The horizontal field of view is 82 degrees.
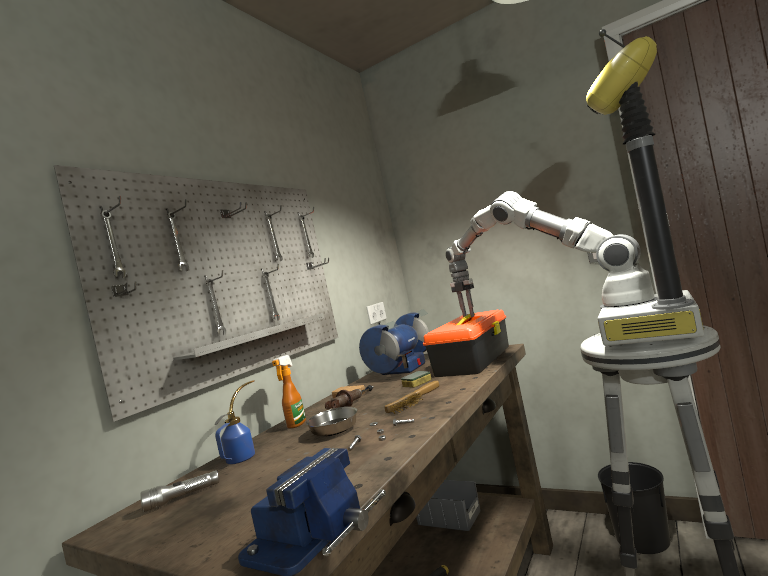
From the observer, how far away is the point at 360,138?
2282 millimetres

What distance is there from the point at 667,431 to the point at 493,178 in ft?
4.41

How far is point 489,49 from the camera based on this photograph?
2036 mm

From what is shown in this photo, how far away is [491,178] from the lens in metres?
2.11

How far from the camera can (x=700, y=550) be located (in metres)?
1.69

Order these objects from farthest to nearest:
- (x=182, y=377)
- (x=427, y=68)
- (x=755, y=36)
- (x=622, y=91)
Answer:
(x=427, y=68), (x=755, y=36), (x=182, y=377), (x=622, y=91)

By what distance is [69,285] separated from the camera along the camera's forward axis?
1032 millimetres

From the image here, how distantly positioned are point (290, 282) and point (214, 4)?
40.64 inches

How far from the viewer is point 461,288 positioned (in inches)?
66.60

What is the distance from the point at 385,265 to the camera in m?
2.27

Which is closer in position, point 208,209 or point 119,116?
point 119,116

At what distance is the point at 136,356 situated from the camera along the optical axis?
3.644 ft

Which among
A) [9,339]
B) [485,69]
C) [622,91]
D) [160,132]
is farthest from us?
[485,69]

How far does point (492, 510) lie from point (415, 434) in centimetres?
98.0

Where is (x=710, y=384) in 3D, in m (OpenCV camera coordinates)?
(1.251, 0.370, 1.682)

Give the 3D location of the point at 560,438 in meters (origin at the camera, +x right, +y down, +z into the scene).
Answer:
(0.843, 0.719, 2.098)

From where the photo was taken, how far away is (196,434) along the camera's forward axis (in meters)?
1.24

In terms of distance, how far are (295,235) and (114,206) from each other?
0.70 m

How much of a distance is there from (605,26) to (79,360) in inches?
81.41

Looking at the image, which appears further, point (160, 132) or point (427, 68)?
point (427, 68)

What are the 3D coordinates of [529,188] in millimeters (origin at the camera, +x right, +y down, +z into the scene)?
(671, -459, 2025)

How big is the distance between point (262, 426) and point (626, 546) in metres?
1.18

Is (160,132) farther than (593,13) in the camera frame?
No
